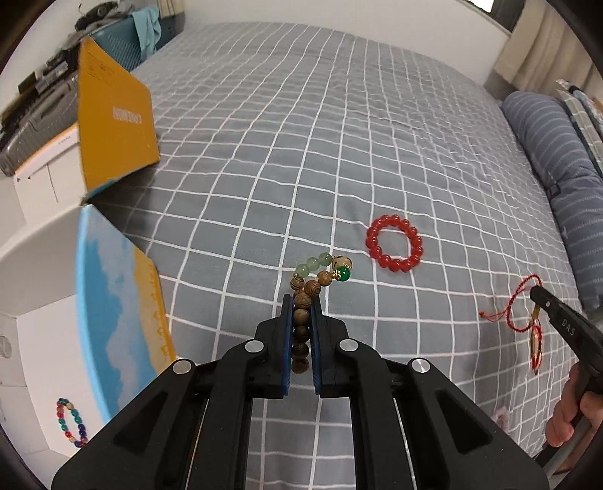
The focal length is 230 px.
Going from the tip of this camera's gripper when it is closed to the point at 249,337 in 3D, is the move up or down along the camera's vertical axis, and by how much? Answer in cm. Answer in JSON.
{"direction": "down", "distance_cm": 4.4}

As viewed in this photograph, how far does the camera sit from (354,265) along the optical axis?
0.770 ft

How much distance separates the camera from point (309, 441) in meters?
0.154

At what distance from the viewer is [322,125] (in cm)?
35.6

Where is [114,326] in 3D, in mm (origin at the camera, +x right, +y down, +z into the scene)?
(-109, 46, 98)

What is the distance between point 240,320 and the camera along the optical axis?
0.197 metres

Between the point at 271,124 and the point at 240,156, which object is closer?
the point at 240,156

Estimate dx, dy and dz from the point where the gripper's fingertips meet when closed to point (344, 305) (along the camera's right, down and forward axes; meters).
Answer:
(0.043, 0.020, 0.084)

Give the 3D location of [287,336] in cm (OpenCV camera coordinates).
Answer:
(-0.5, 3.3, 8.3)

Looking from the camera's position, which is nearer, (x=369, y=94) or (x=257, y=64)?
(x=369, y=94)

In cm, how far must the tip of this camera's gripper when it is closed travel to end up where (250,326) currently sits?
8.6

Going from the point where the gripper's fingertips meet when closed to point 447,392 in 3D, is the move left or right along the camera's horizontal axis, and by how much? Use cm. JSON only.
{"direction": "right", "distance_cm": 4.3}

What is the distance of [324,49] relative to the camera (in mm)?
550

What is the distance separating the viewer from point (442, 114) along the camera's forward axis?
0.477m

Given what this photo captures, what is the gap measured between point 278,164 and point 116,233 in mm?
219

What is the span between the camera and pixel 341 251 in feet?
0.794

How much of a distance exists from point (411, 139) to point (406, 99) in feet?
0.696

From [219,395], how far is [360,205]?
0.853 feet

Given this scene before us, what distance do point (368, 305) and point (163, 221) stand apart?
24.0cm

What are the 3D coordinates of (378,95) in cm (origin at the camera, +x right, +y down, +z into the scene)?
(19.5, -37.5, 45.6)

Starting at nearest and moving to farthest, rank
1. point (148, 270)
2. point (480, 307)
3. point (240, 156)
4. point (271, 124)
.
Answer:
point (148, 270) → point (480, 307) → point (240, 156) → point (271, 124)

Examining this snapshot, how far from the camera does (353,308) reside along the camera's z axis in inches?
8.41

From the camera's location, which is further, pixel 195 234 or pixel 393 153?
pixel 393 153

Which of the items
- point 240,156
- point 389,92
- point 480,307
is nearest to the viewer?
point 480,307

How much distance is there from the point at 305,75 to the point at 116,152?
0.511 meters

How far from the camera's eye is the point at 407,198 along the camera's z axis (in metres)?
0.294

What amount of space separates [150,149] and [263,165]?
16.0 centimetres
